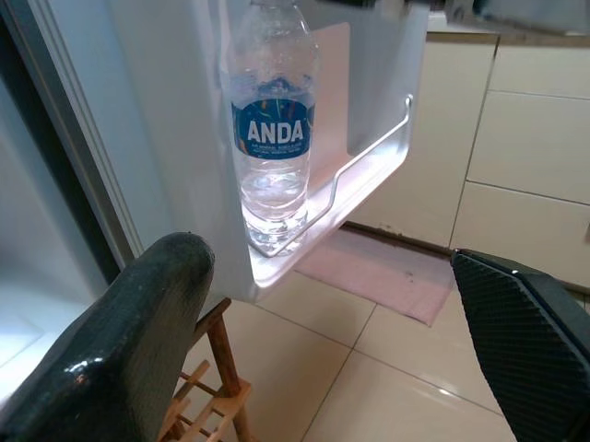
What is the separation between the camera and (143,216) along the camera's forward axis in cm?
24.9

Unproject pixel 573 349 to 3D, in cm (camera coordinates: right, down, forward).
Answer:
(4.5, 2.1, 6.1)

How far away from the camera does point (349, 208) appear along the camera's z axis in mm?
372

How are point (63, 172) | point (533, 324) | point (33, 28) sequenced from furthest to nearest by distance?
point (63, 172) → point (33, 28) → point (533, 324)

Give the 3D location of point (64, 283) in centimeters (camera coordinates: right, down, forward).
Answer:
(-19.9, 5.2, 31.8)

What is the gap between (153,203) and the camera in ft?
0.810

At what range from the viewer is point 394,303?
1076mm

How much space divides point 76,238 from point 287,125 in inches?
6.99

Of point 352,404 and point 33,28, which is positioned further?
point 352,404

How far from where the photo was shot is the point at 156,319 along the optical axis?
0.065 m

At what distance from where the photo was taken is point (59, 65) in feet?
0.620

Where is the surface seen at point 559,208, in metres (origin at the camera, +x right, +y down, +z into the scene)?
(0.661, -0.033, 0.952)

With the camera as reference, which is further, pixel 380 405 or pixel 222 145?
pixel 380 405

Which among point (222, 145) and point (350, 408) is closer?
point (222, 145)

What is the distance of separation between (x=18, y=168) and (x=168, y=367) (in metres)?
0.238

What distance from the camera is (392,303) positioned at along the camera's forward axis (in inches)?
42.36

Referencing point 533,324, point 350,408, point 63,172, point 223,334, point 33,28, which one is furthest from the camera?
point 350,408

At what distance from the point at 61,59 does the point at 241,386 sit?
47.6 cm

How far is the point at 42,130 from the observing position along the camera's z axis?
0.756 ft

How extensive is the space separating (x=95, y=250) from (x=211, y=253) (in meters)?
0.231

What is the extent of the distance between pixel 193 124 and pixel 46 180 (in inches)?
4.75

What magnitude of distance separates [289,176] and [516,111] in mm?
824

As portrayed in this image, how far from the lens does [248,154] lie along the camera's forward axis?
275mm
